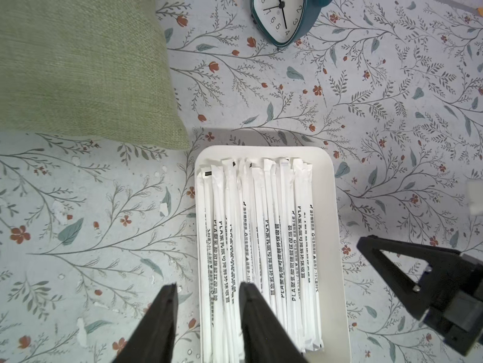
<question>Which way is the straws seen at (267, 236) from the fingertips, left or right, and how far (centimetres)?</question>
<answer>About 6.8 centimeters right, I think.</answer>
<question>Given the gripper's current pointing direction, how far ahead of the fingertips is the straws seen at (267, 236) (centimetres)?</question>
<answer>Roughly 14.0 centimeters.</answer>
